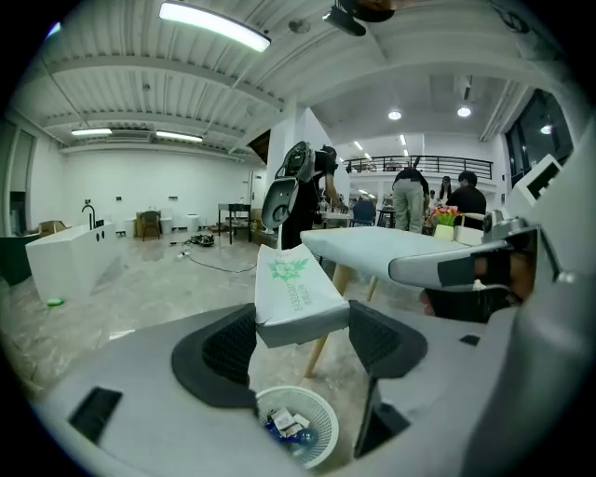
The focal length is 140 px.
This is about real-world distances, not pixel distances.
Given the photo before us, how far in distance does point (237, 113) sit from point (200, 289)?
3385 millimetres

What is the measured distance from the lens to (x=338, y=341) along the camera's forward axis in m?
0.762

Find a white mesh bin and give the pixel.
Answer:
(300,430)

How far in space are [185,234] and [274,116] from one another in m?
3.646

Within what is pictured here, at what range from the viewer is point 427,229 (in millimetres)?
1656

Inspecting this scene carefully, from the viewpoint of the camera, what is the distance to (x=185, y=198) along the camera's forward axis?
3.554 metres

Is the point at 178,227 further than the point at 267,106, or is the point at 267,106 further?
the point at 178,227

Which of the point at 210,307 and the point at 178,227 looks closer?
the point at 210,307

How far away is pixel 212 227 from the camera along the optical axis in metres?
4.040

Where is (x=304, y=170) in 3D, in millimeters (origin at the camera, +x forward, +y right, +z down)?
(1083, 25, -525)

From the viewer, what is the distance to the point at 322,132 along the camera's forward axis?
12.036ft

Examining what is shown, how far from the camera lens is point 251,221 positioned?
324.6 cm

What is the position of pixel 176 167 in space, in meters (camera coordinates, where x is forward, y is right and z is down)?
(3.144, -3.725, -2.017)

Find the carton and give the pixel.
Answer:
(295, 290)

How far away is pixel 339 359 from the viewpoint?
63.1cm

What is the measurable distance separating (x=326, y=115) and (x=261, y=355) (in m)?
8.271

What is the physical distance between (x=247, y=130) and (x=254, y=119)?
0.520m

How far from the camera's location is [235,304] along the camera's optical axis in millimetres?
1033

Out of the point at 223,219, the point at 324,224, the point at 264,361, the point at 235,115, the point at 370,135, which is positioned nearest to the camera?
the point at 264,361
